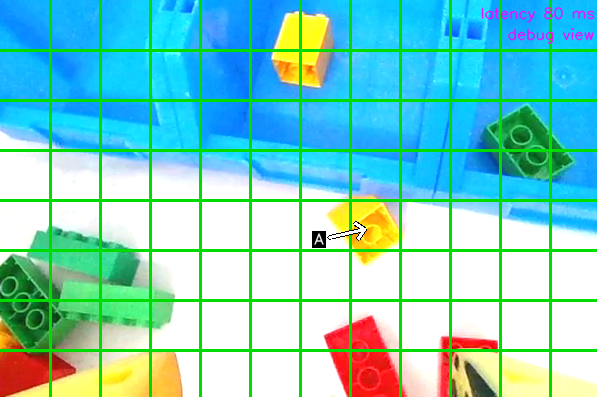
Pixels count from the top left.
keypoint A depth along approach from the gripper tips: 203 millimetres
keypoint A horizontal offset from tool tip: Right 34 millimetres
